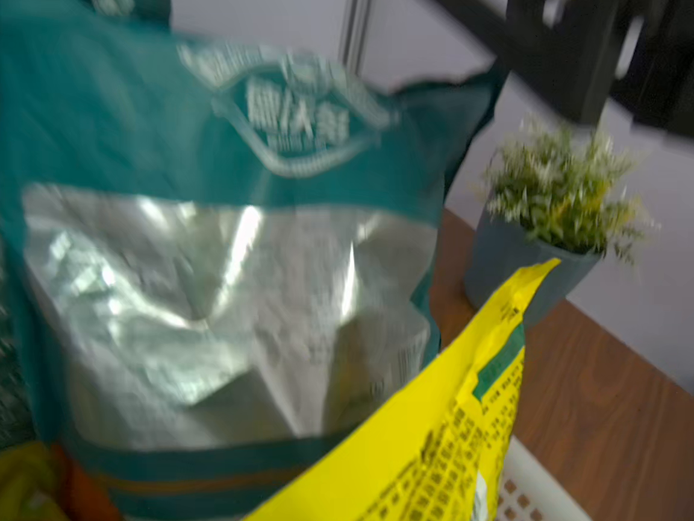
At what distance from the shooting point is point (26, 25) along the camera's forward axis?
132 millimetres

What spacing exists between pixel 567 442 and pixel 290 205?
35.0 centimetres

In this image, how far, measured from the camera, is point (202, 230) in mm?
139

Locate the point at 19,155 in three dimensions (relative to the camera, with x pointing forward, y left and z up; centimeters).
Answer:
(13.2, 8.6, 2.6)

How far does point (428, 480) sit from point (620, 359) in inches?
19.17

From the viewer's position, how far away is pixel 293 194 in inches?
5.77

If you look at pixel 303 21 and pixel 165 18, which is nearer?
pixel 165 18

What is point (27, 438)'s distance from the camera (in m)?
0.187

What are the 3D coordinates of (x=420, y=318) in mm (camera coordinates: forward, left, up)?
(165, -32, -23)

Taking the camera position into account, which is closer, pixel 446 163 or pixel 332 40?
pixel 446 163

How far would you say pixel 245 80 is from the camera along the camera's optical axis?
0.142 meters

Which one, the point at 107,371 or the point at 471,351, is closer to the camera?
the point at 471,351

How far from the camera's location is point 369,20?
27.17 inches

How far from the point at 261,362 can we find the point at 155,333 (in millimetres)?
32

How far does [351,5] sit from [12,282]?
66.4cm

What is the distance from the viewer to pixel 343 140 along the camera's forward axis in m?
0.151

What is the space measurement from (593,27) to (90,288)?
151 millimetres

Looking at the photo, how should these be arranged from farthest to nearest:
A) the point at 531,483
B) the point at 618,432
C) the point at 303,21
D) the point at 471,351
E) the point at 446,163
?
the point at 303,21, the point at 618,432, the point at 531,483, the point at 446,163, the point at 471,351

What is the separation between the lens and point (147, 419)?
13.9cm

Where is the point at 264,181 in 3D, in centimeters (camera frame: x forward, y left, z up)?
(14.4, 2.5, 2.3)

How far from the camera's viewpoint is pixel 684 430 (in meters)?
0.373

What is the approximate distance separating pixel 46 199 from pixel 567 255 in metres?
0.347

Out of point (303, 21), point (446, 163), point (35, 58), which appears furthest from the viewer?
point (303, 21)
